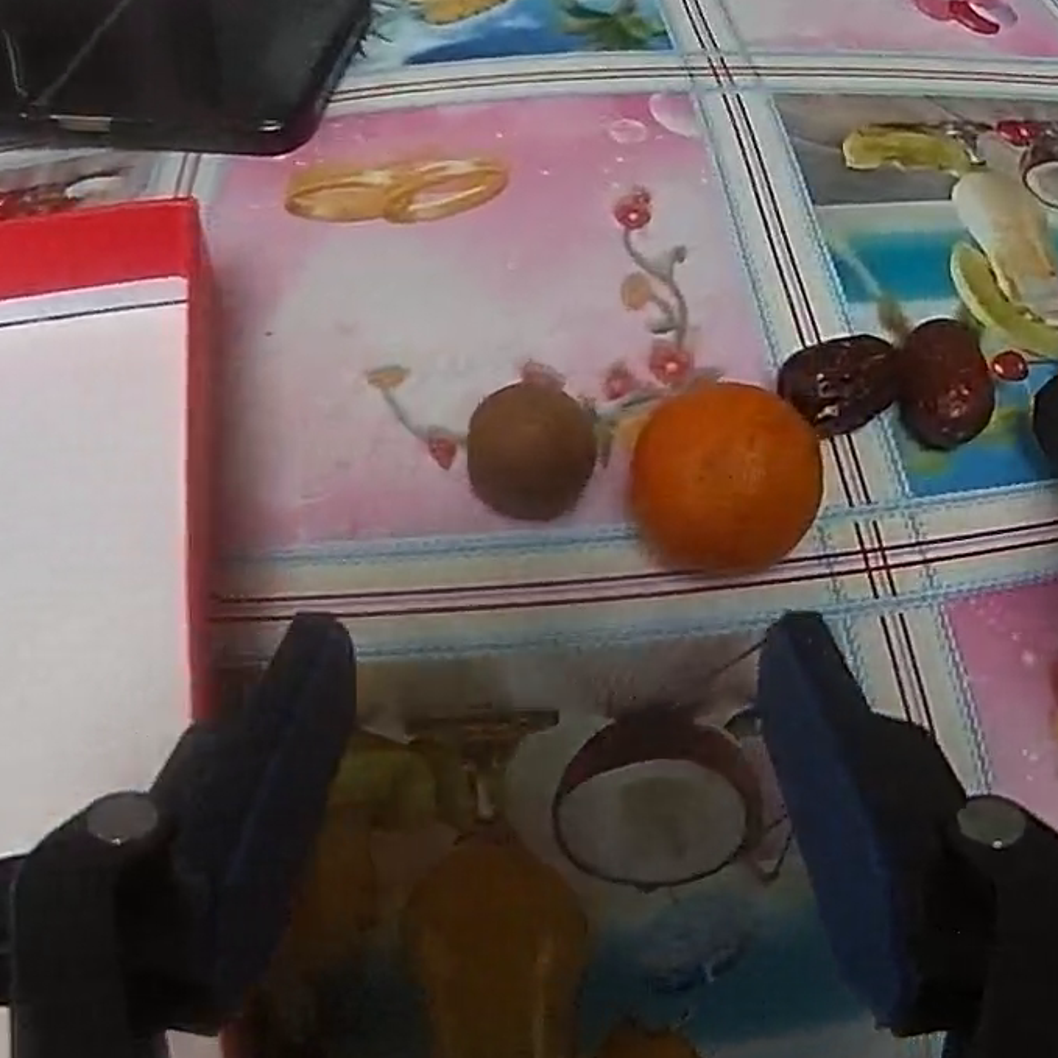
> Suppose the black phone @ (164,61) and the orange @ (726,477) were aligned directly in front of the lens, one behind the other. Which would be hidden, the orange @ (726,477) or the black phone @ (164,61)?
the black phone
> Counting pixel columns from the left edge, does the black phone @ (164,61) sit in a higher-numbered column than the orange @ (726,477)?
no
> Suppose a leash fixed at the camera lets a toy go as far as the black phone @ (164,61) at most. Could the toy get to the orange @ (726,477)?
yes
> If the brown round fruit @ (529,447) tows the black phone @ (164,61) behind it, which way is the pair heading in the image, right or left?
right
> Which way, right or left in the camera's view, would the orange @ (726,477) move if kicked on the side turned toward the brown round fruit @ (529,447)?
right
